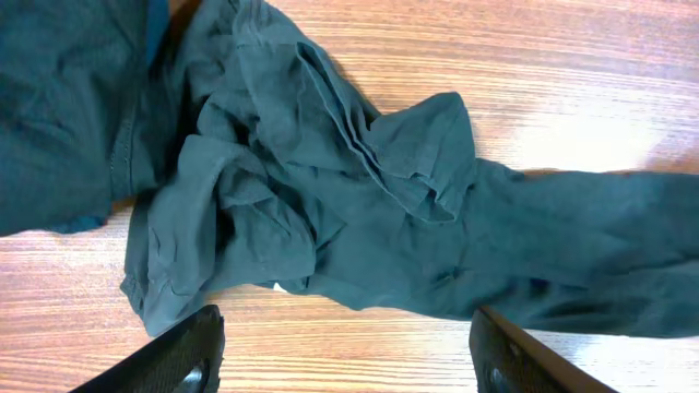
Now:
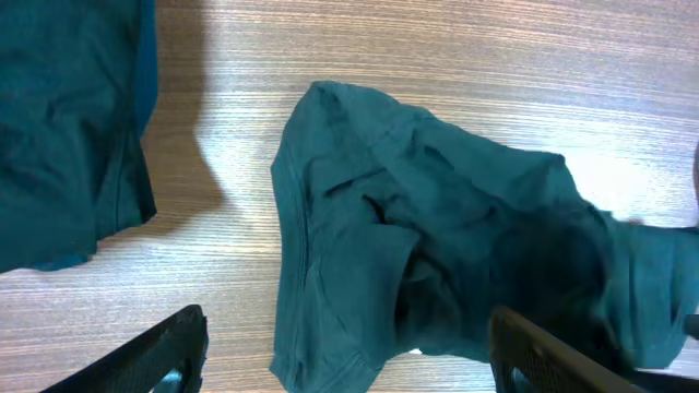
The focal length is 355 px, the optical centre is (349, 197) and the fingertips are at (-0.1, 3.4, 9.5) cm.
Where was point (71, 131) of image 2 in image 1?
[82, 86]
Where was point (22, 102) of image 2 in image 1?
[31, 54]
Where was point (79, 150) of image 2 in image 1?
[90, 106]
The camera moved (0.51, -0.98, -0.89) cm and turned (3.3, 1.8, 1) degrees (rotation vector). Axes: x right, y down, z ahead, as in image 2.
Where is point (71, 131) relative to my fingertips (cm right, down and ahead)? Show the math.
In image 1: (82, 86)
Lens distortion: small
Without the rotation = (82, 86) rotated by (-3.3, -1.8, -1) degrees = (67, 110)
Parallax in y = 110 - 131 = -21 px
Pixels from centre = 110 - 197 = -87 px
Depth = (focal length * move down - pixels from centre * move ahead) / parallax = (355 * (-0.98) - (-87) * (-0.89)) / (-21) = (-347.9 - 77.43) / (-21) = -425.33 / (-21) = 20.3 cm
Right of the camera ≈ -16.2 cm
Down from the camera ≈ -3.8 cm
Offset = (right, down, depth) - fingertips = (-16.2, -3.8, 20.3) - (-0.1, 3.4, 9.5) = (-16.1, -7.2, 10.8) cm
Would closing now pinch that exact spot? no
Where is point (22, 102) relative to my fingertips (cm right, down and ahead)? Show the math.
In image 1: (31, 54)
Lens distortion: small
Without the rotation = (31, 54) rotated by (-3.3, -1.8, -1) degrees = (15, 79)
Parallax in y = 79 - 102 = -23 px
Pixels from centre = 79 - 197 = -118 px
Depth = (focal length * move down - pixels from centre * move ahead) / parallax = (355 * (-0.98) - (-118) * (-0.89)) / (-23) = (-347.9 - 105.02) / (-23) = -452.92 / (-23) = 19.7 cm
Right of the camera ≈ -18.4 cm
Down from the camera ≈ -5.4 cm
Offset = (right, down, depth) - fingertips = (-18.4, -5.4, 19.7) - (-0.1, 3.4, 9.5) = (-18.3, -8.8, 10.2) cm
Would closing now pinch that exact spot? no
